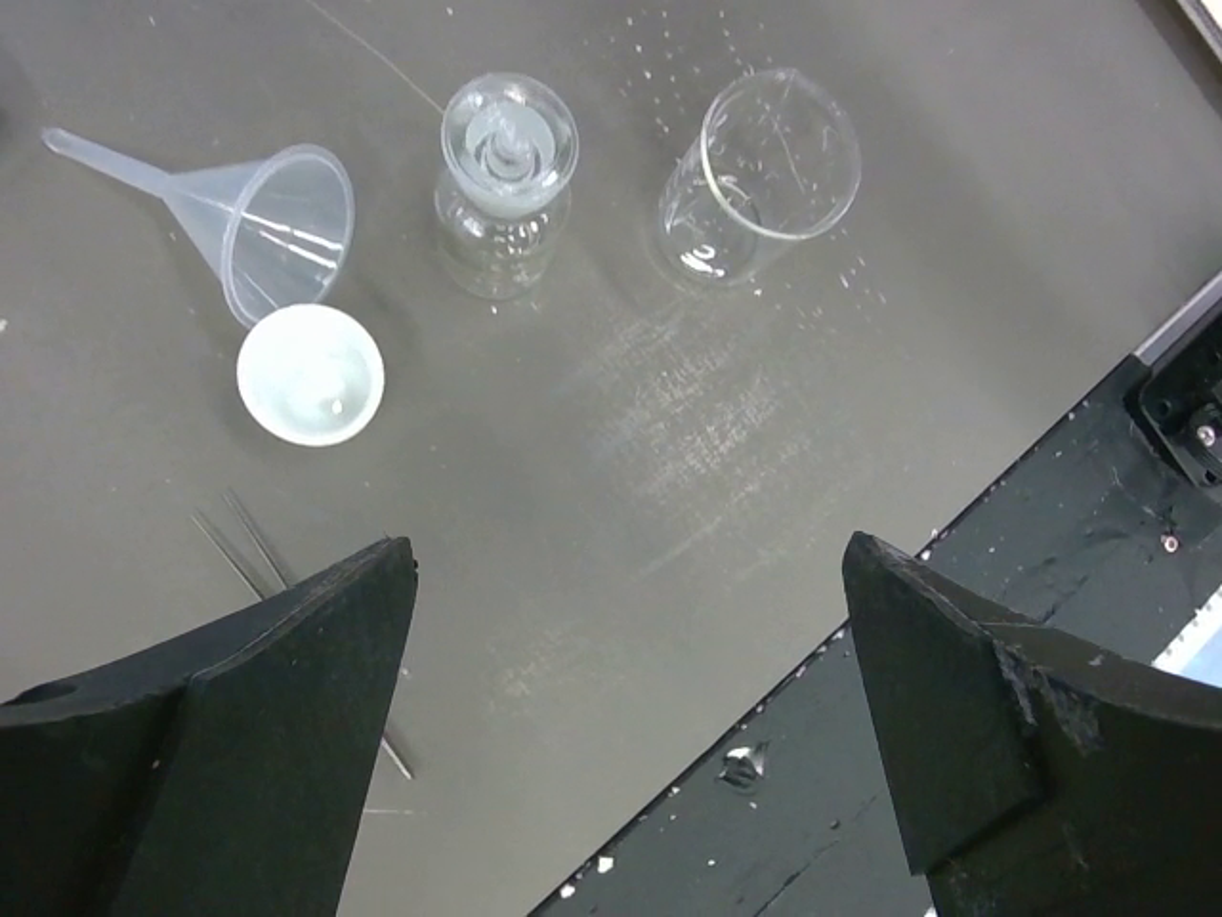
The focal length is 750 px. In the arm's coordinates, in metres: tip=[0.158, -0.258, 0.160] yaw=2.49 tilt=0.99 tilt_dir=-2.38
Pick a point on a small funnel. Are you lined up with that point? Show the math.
Small funnel: at (270, 224)
Where the gripper would land, going straight down: (542, 547)
Error right in the image ≈ -0.099 m
Error up in the image ≈ 0.113 m
Image right, in the arm's axes = (cos(yaw), sin(yaw)) = (cos(2.49), sin(2.49)) = (-0.795, 0.606)
Image up, in the arm's axes = (-sin(yaw), cos(yaw)) = (-0.606, -0.795)
Move = error right × image right + error up × image up = -0.099 × (-0.795, 0.606) + 0.113 × (-0.606, -0.795) = (0.010, -0.150) m
New position = tip + move = (0.158, -0.258) + (0.010, -0.150) = (0.168, -0.408) m
Length of the move = √(0.010² + (-0.150)²) = 0.150 m
Lined up (within 0.02 m)? 0.150 ≥ 0.02, so no
